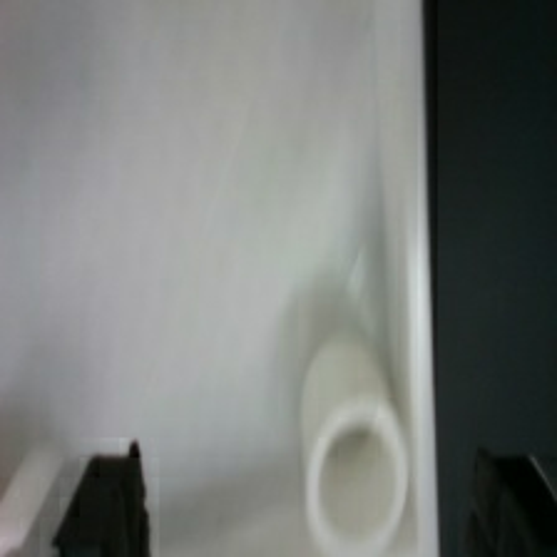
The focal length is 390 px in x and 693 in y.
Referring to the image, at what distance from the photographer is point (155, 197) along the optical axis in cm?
14.2

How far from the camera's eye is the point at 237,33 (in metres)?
0.13

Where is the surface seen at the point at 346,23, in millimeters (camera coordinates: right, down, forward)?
(22, -48, 134)

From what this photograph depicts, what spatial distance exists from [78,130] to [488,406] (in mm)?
171

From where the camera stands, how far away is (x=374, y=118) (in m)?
0.14

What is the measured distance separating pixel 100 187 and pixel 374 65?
0.327 ft

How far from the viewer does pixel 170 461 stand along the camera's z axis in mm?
160

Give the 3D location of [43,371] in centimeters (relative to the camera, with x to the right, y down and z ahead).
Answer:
(-9.1, 2.1, 15.0)

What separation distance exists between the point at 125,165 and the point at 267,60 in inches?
2.13

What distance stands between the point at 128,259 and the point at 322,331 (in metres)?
0.07

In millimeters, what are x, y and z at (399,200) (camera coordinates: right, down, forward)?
(43, -15, 146)

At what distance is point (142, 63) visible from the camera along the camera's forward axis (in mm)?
133

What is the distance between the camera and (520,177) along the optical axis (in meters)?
0.15

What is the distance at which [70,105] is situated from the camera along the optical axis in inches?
5.33

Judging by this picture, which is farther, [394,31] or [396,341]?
[396,341]

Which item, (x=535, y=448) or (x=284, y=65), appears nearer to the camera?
(x=284, y=65)

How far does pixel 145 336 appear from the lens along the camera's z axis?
150mm

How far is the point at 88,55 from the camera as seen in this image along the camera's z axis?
133 millimetres

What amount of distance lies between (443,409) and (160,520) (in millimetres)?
122

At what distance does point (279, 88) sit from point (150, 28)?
4.4 cm
